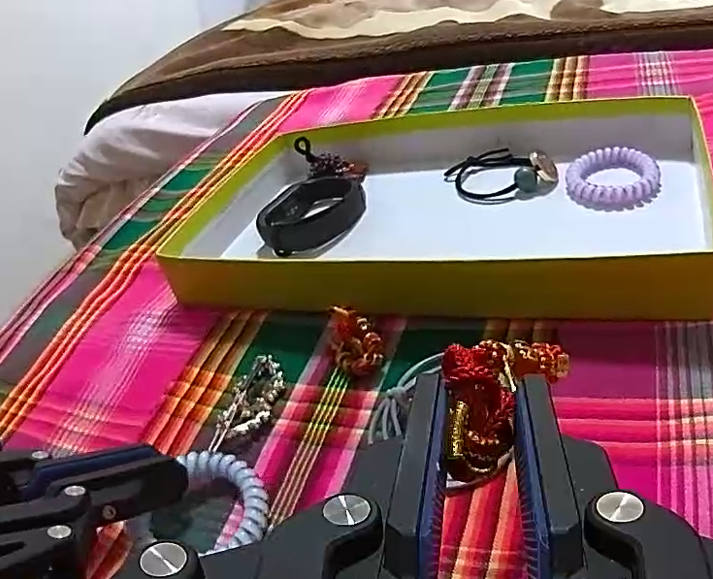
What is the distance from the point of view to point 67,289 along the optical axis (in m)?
0.396

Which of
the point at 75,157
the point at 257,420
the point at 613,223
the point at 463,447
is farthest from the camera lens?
the point at 75,157

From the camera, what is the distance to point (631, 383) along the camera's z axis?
196 millimetres

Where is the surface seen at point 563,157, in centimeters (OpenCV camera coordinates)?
(12.0, -7.8, 33.0)

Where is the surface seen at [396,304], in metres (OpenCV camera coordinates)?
(0.017, 0.006, 0.260)

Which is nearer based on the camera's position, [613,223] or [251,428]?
[251,428]

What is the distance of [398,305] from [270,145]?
19.6 centimetres

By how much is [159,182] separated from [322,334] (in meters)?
0.295

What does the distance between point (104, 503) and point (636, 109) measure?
0.320m

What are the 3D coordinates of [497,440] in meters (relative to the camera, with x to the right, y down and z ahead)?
(0.028, 0.032, 0.119)

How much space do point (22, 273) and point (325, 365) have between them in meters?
1.479

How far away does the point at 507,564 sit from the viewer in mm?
160

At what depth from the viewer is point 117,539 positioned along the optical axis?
211mm

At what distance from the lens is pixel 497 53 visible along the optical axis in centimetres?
60.5

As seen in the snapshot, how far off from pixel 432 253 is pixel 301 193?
0.109 m

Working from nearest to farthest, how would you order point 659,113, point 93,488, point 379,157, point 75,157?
point 93,488 → point 659,113 → point 379,157 → point 75,157

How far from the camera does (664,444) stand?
0.171 metres

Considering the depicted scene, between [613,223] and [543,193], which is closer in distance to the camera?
[613,223]

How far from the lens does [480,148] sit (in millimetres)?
354

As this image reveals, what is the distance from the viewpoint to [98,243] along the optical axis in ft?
1.437

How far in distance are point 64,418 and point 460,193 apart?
25.1 centimetres

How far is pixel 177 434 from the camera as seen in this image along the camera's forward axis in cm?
25.1

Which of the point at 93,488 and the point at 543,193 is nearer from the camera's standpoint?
the point at 93,488
